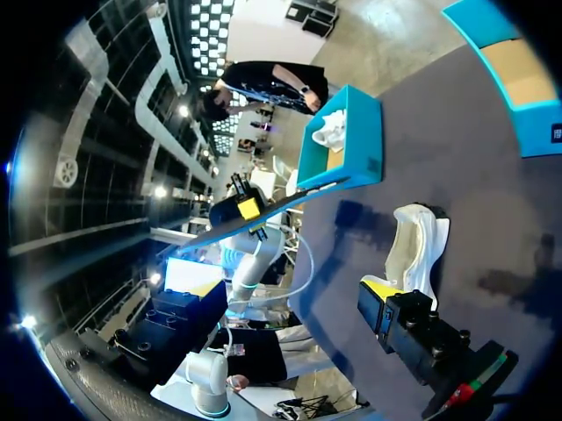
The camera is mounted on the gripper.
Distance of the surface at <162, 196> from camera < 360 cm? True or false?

False

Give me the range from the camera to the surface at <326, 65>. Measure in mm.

Somewhere near 3081 mm.

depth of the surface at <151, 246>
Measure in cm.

Around 533.3 cm.

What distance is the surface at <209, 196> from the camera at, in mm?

Close to 7256 mm.

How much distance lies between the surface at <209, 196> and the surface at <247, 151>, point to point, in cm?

Roughly 246.4 cm in a straight line.

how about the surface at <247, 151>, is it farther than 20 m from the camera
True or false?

False

